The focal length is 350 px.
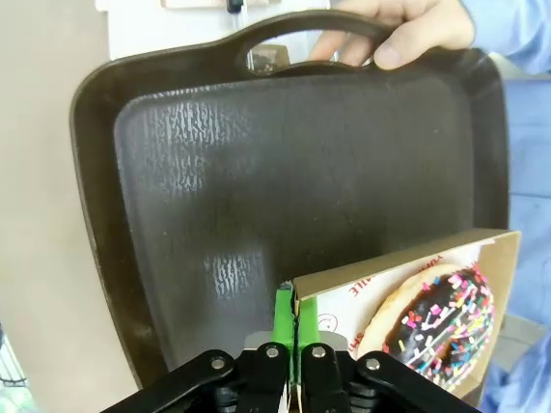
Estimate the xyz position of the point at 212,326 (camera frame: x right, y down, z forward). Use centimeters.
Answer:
(-3.7, 7.1, 19.7)

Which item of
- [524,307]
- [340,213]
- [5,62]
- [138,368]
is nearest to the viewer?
[138,368]

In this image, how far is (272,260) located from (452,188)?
0.146 m

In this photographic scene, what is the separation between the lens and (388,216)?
0.215 m

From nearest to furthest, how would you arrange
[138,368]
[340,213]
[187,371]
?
[187,371]
[138,368]
[340,213]

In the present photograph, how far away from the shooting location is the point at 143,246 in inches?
7.38

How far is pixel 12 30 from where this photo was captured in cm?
33.0

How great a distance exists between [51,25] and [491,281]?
1.742 feet

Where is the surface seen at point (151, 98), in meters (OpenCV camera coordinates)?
(-0.069, -0.060, 0.181)

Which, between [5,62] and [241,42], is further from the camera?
[5,62]

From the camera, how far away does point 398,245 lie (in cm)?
21.9

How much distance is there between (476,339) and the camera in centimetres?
16.6

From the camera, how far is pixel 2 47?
1.085 ft

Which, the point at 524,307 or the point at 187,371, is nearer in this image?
the point at 187,371

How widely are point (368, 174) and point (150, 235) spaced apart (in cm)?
13.4

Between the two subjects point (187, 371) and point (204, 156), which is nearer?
point (187, 371)

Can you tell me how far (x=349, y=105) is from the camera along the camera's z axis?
0.203 meters

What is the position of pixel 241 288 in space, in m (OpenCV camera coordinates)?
(-0.020, 0.047, 0.199)

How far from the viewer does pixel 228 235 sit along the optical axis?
19.5 centimetres

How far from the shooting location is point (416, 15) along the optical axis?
0.613 feet

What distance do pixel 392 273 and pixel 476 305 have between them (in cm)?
5.4

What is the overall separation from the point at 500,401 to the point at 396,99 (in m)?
0.417

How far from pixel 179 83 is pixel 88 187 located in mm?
76
